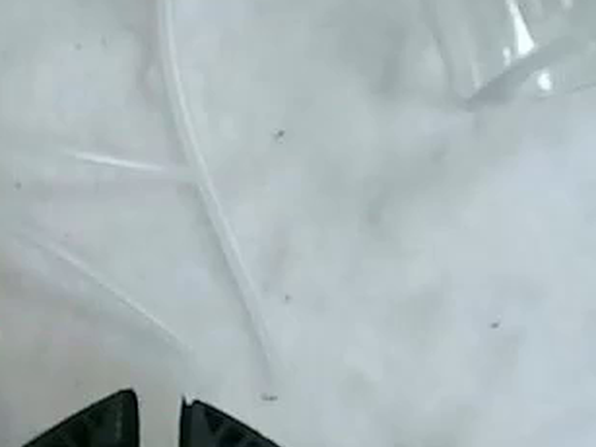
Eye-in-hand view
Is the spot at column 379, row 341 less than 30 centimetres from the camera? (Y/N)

Y

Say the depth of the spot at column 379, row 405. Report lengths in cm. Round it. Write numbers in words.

fifteen centimetres

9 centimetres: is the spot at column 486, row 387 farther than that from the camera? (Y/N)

Y

